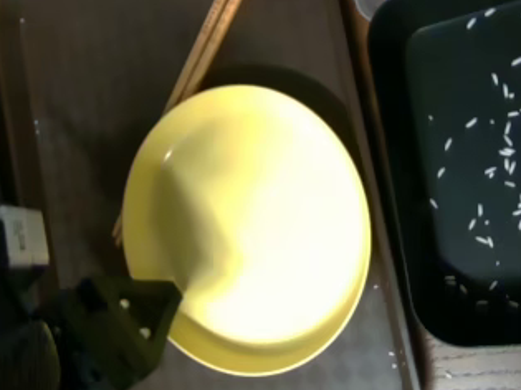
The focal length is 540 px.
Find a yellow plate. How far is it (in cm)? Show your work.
Location: (243, 212)
Endpoints: (175, 107), (321, 349)
Size in pixels = √((321 - 175)² + (349 - 107)²) = 283 px
Physical size ≈ 18.6 cm
Distance from the camera = focal length × physical size / size in pixels = 540 × 18.6 / 283 = 35.5 cm
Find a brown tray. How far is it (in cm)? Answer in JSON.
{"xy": [105, 4], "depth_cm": 41.8}
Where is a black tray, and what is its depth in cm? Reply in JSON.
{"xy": [435, 60], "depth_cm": 31.5}
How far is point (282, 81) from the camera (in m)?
0.355
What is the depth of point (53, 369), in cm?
9.5
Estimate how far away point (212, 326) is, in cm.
37.4
